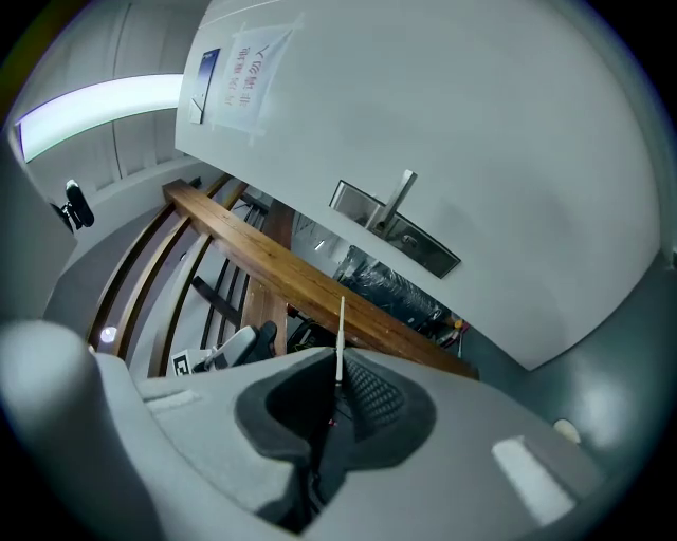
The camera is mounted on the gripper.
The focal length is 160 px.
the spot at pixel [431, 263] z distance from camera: 34.8 cm
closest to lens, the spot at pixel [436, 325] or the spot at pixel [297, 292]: The spot at pixel [297, 292]
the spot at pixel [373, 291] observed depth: 111.3 cm
